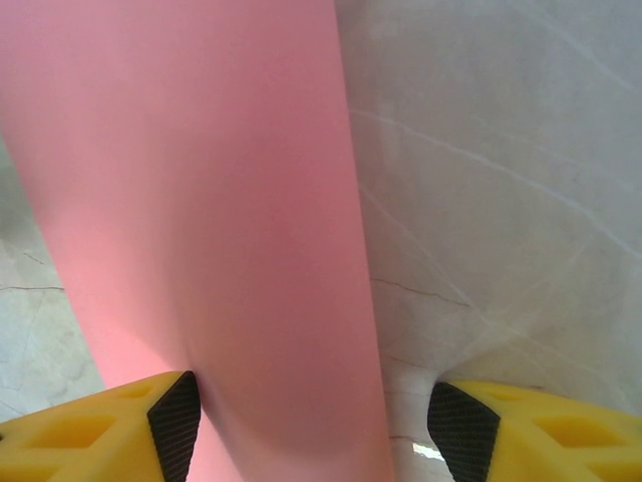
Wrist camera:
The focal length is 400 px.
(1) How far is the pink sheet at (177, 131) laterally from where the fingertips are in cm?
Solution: left: 2.8 cm
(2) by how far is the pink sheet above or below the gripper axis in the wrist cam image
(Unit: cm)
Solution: up: 5.9 cm
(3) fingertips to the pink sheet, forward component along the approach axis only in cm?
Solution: 0.8 cm
